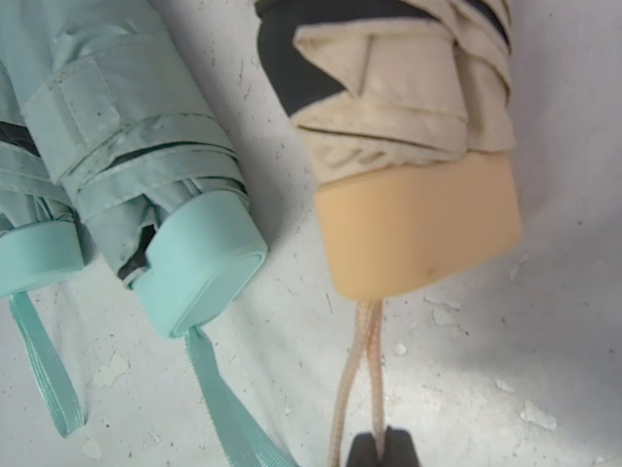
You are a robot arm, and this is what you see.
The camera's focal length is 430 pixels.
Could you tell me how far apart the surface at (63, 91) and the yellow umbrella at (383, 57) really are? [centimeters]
12.4 centimeters
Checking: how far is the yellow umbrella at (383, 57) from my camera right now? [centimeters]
7.6 centimeters
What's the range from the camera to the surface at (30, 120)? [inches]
6.3 inches
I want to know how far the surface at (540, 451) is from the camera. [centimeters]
11.5 centimeters
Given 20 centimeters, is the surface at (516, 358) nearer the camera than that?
Yes
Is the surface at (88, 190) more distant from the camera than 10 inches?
No
